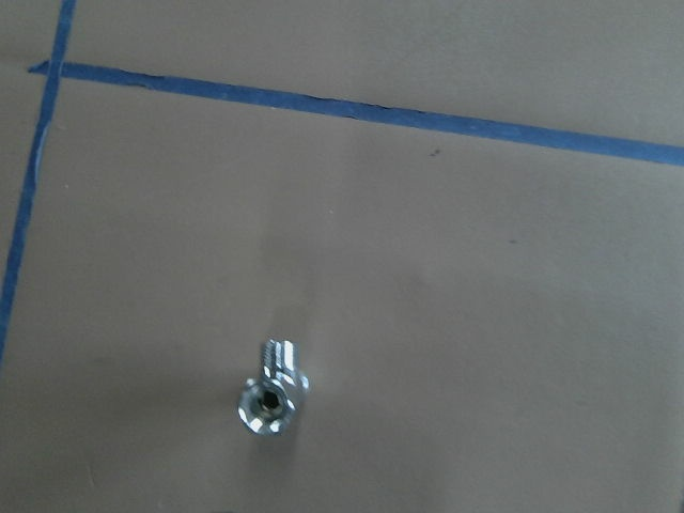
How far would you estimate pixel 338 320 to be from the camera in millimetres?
283

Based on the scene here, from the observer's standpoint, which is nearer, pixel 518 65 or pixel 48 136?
pixel 518 65

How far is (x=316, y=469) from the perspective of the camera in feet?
0.916

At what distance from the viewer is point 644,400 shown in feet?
0.862

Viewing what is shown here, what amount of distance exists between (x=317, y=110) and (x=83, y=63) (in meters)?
0.154

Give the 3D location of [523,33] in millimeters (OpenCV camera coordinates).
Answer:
(102, -126, 281)

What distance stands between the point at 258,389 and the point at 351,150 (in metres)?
0.143

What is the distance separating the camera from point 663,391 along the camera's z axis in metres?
0.262

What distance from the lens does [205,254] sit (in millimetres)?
294

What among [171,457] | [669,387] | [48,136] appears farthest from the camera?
[48,136]

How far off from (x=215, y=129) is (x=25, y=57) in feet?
0.454

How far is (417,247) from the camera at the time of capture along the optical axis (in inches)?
11.04

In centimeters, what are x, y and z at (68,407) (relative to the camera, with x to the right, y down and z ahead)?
(-16.6, 9.2, 29.8)

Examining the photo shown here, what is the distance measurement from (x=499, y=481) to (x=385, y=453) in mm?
63

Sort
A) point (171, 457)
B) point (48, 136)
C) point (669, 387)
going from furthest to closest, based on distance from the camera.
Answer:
point (48, 136)
point (171, 457)
point (669, 387)

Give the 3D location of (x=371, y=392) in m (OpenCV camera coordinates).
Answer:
(0.016, 0.078, 0.279)

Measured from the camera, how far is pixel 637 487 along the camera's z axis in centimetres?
26.1

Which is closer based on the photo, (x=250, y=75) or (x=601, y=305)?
(x=601, y=305)

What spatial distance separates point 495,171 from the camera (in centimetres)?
27.8

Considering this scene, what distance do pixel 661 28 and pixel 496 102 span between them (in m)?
0.098

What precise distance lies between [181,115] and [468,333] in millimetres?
213

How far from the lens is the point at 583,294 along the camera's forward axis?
0.269 m
